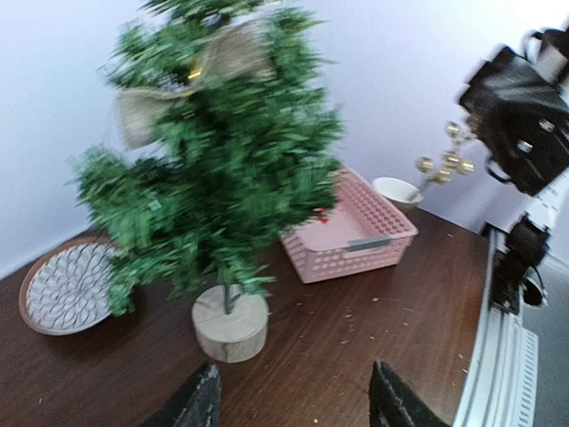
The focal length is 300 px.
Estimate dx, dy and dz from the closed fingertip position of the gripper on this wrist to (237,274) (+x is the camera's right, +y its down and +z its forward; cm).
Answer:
(-3.4, -2.2, 8.3)

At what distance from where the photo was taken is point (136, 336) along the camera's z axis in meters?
0.35

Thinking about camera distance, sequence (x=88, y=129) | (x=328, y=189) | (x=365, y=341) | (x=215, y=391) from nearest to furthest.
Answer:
(x=215, y=391) < (x=328, y=189) < (x=365, y=341) < (x=88, y=129)

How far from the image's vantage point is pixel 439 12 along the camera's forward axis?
1.752ft

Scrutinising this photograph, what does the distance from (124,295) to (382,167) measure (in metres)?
0.76

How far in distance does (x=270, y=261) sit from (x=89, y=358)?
328 millimetres

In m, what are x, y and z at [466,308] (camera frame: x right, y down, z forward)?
(0.304, 0.149, 0.448)

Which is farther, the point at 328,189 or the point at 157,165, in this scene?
the point at 328,189

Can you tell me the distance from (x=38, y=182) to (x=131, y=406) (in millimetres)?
436

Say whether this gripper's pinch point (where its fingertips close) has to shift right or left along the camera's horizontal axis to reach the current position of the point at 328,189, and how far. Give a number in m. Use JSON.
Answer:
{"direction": "right", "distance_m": 0.030}

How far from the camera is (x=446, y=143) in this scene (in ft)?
2.21

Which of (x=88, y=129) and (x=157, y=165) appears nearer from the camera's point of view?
(x=157, y=165)

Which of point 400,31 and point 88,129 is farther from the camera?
point 400,31

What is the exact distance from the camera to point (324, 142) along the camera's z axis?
232 millimetres

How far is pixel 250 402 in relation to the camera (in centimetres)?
30.1

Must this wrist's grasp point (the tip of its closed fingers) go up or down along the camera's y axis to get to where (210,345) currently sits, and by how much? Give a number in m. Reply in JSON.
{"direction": "down", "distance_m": 0.093}

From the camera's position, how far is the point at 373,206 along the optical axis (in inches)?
23.38

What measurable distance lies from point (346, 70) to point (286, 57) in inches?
26.63

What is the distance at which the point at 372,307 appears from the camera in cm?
44.3

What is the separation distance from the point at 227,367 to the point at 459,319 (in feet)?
1.22

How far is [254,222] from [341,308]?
0.29 metres

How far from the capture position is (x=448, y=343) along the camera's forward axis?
0.39m

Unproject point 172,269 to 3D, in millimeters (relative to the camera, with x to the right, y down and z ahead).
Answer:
(-81, 32, 189)

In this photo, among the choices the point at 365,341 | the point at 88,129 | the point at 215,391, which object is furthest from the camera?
the point at 88,129

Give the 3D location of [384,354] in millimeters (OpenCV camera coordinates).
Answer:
(126, 181, 371)

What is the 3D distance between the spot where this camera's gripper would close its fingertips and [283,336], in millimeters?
310

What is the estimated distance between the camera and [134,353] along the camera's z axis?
32.7cm
